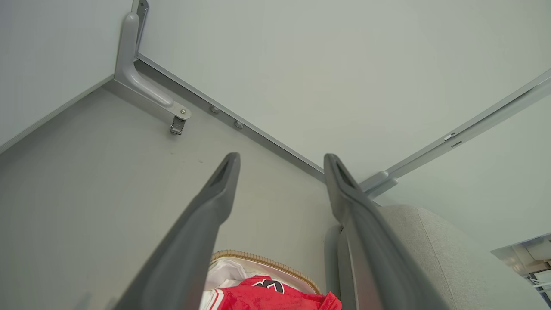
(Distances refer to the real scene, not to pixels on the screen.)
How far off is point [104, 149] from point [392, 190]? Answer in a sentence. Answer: The vector from point [392, 190] to point [104, 149] has a length of 984mm.
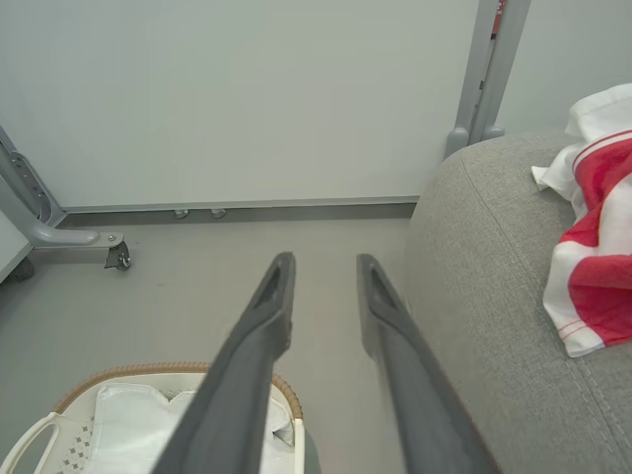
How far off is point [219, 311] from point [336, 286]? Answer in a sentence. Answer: The vector from point [336, 286] to point [219, 311] has a length of 250mm.
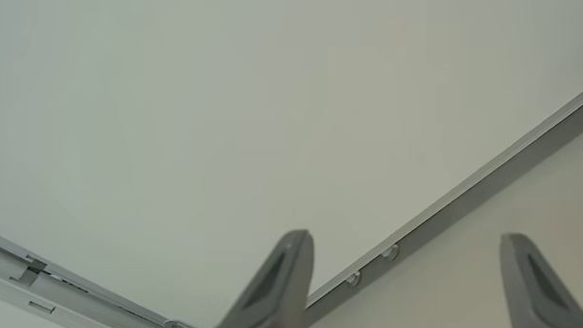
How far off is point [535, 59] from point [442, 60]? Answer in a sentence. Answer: The vector from point [442, 60] to point [535, 59] has a length of 134mm.
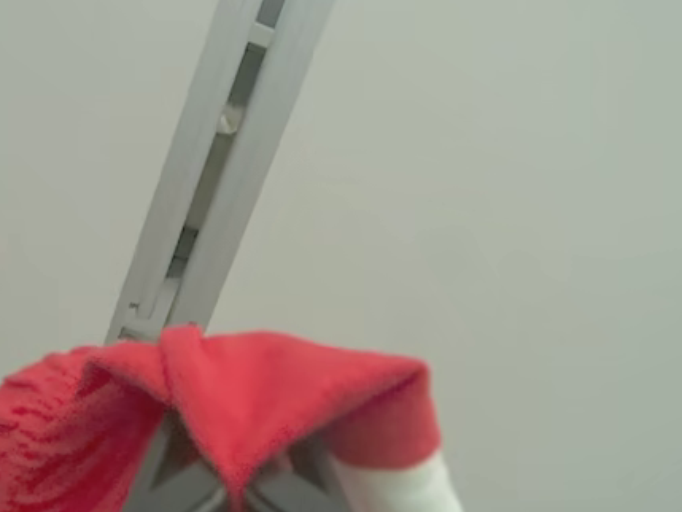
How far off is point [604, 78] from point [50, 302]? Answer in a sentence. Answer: The vector from point [50, 302] to point [604, 78] has a length of 464mm.
